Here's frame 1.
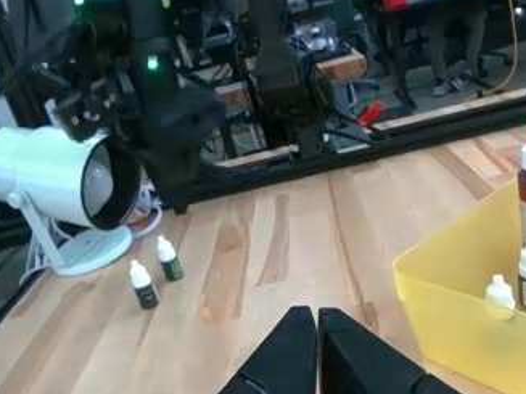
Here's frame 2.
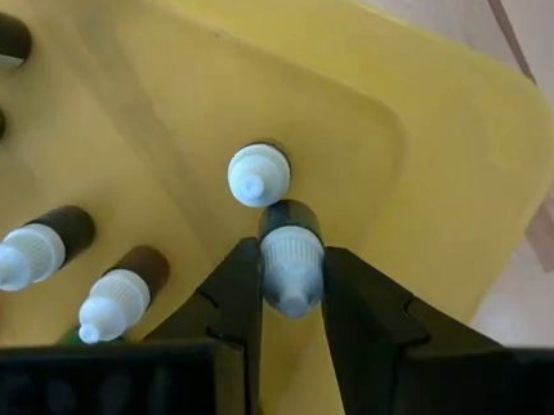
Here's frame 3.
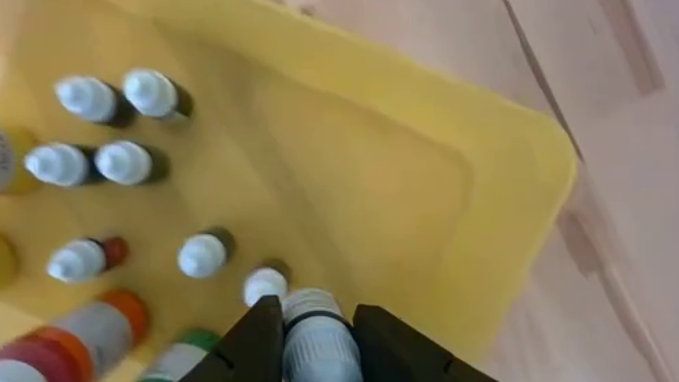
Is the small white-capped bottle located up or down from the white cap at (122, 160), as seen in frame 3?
up
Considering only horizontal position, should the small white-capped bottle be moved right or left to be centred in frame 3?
right
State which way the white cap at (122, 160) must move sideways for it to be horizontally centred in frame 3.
right
